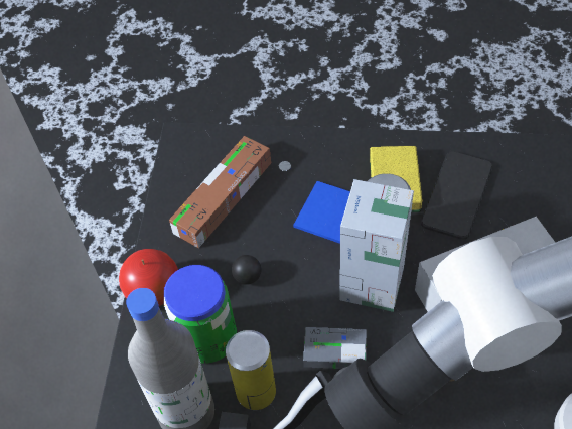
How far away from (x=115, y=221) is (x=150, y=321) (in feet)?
4.719

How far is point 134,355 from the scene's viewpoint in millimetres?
892

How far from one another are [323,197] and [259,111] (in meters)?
1.228

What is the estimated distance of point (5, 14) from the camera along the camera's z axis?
108.08 inches

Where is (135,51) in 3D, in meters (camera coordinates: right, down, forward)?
(-0.484, -0.522, 2.610)

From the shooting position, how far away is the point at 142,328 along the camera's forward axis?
0.843 metres

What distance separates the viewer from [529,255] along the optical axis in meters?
0.698

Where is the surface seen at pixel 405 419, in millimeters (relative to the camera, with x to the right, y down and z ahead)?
(109, 187, 738)

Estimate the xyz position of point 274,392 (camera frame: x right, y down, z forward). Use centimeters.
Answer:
(-1.5, 23.3, 105.8)

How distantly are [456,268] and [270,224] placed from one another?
1.814 feet

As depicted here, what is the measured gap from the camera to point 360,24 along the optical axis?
263.0cm

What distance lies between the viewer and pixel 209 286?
1.020 m

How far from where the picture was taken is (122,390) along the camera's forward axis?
1.090m

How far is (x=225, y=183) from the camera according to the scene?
123.4 cm

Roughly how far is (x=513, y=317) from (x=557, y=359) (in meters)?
0.465

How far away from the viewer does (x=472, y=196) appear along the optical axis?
123.4cm
